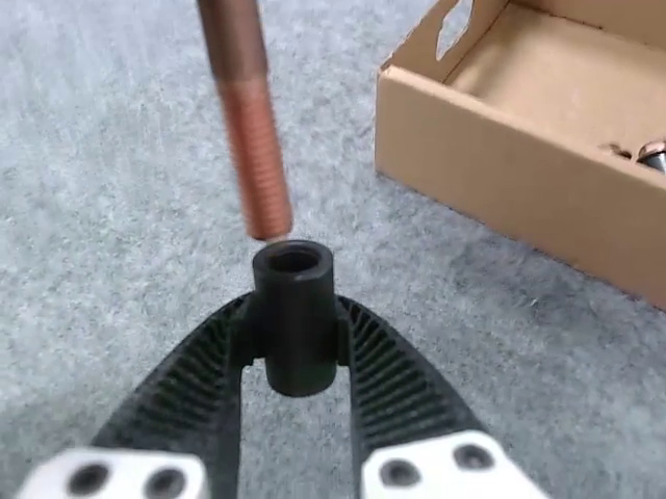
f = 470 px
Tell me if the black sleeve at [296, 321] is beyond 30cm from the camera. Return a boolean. False
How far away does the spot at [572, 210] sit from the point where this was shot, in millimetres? 188mm
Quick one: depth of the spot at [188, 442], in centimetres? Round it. 8cm
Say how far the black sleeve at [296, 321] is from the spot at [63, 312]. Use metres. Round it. 0.15m
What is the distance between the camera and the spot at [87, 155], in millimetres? 263mm
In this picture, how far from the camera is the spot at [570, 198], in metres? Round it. 0.18m
